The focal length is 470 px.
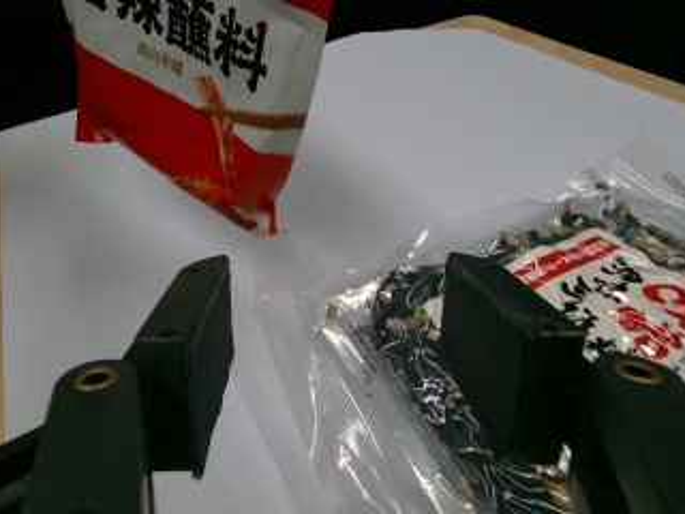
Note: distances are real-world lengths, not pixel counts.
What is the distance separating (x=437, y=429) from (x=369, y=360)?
4.2 cm

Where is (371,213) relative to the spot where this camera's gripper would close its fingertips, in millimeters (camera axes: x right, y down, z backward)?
(20, -35, -191)

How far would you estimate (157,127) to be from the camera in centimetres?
22.3

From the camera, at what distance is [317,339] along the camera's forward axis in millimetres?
233

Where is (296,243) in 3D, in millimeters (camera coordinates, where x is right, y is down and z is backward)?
(-29, -9, -285)

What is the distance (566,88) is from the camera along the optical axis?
0.419m

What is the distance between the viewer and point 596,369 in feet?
0.230

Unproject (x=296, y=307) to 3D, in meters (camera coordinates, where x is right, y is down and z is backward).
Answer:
(-0.025, 0.027, -0.248)

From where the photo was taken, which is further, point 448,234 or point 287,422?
point 448,234

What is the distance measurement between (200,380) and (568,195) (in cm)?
28.4

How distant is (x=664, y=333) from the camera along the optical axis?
21.3 cm

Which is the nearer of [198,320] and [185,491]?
[198,320]

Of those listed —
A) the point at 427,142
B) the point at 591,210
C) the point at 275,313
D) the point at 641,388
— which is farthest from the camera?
the point at 427,142

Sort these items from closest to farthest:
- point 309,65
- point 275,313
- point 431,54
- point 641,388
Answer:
point 641,388 → point 309,65 → point 275,313 → point 431,54

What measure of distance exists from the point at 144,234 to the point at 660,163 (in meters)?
0.324

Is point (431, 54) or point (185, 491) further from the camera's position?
point (431, 54)

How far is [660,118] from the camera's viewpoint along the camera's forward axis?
14.75 inches

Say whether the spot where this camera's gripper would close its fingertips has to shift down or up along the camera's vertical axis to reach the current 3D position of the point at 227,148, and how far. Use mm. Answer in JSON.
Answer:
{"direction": "up", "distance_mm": 55}

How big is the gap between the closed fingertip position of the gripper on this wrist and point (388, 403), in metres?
0.107

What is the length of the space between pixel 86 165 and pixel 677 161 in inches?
16.92

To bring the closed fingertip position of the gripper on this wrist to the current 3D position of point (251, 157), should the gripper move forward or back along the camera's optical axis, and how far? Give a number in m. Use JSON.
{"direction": "forward", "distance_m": 0.088}

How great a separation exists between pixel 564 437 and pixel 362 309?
155mm

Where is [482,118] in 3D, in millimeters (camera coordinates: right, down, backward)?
(112, -112, -387)

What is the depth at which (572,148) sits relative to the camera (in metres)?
0.350

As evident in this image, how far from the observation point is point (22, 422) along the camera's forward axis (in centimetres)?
20.2

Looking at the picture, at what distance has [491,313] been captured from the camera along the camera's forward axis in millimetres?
84

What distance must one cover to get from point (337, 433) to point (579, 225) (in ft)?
0.578
